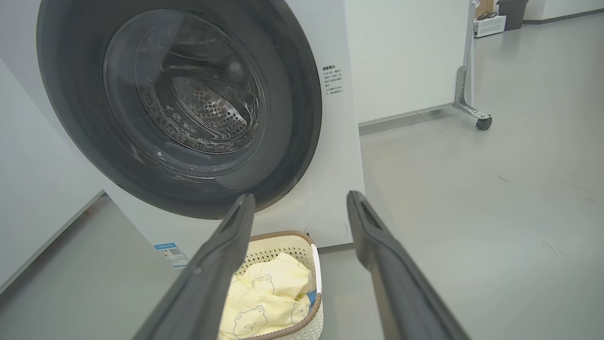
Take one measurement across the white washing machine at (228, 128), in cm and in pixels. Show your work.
Real size ≈ 58.5 cm
Edges: (55, 128), (357, 128)
Apparent size = 357 − 55 = 302 px
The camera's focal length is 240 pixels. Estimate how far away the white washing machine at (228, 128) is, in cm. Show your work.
Depth = focal length × real size ÷ apparent size = 240 × 58.5 ÷ 302 = 46.5 cm
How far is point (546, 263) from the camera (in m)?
0.482
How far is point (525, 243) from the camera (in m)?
0.531
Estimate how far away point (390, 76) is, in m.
1.009
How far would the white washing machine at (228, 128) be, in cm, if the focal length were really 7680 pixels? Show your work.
Depth = focal length × real size ÷ apparent size = 7680 × 58.5 ÷ 302 = 1487.7 cm
